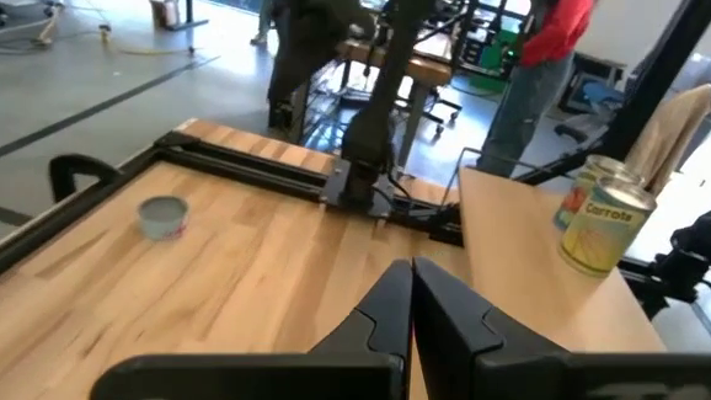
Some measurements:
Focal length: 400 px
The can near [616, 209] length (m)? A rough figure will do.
From one end to the other, the can near [616, 209] is roughly 0.11 m.
